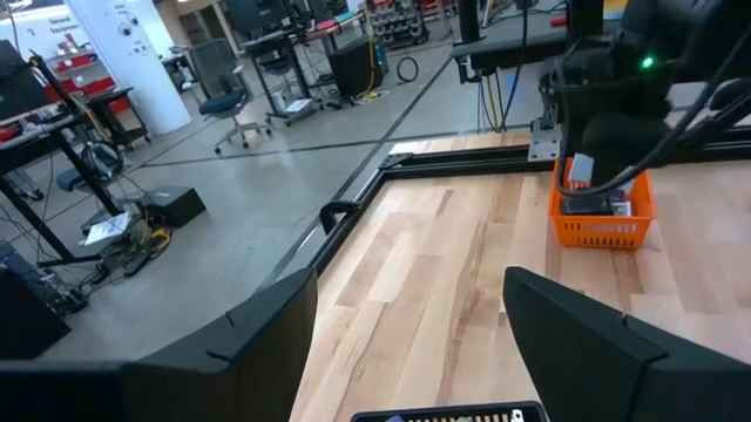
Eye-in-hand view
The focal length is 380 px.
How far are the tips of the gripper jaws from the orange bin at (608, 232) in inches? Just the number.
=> 17.1
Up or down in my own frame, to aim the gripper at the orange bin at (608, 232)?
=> down
